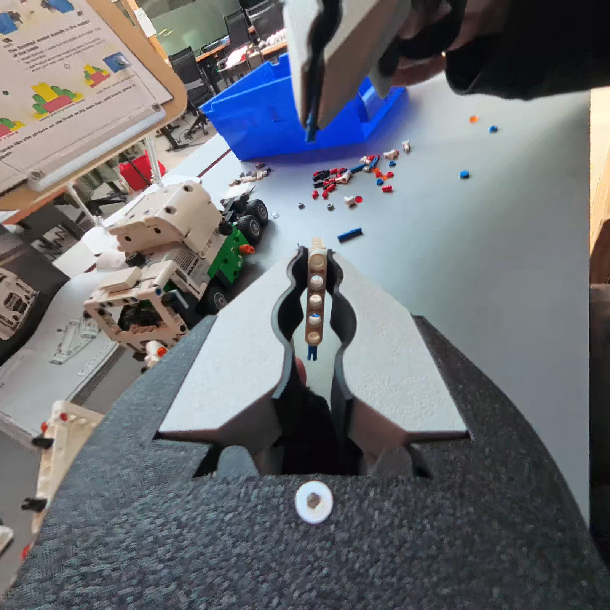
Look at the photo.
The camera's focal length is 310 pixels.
depth reading for pixel (266, 353): 3.3 in
direct distance pixel (329, 464)–pixel (266, 353): 4.4 in
pixel (384, 29)-pixel (329, 464) closer to camera: Pixel (384, 29)
